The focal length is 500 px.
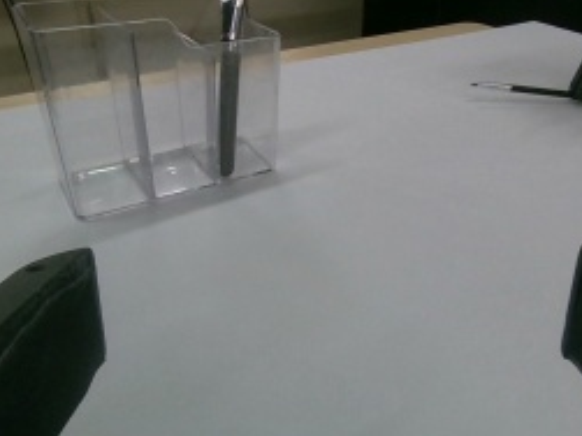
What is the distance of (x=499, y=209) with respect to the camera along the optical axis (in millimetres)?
300

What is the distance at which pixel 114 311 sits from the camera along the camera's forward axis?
0.712ft

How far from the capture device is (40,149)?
1.108ft

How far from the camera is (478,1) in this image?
4.526ft

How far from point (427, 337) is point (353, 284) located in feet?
0.142

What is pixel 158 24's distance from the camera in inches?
9.42

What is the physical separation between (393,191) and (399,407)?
0.510 feet

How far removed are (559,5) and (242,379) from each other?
4.225 feet

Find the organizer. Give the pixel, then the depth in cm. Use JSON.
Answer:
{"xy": [140, 105], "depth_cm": 25.4}

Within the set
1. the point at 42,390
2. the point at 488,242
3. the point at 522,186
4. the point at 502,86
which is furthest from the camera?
the point at 502,86

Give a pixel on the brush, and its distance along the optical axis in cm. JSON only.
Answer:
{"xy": [546, 91], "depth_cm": 44.7}

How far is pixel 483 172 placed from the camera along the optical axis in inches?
13.29

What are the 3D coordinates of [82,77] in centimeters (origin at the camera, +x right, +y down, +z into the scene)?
(-9.7, -6.5, 23.4)

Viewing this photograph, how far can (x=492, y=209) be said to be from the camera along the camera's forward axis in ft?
0.985

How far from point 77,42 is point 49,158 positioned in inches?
5.00

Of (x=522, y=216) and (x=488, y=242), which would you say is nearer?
(x=488, y=242)

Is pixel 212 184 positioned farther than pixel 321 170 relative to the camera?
No

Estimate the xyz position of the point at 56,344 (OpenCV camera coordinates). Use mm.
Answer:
(-35, 19, 73)

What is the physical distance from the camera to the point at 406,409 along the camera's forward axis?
0.604ft
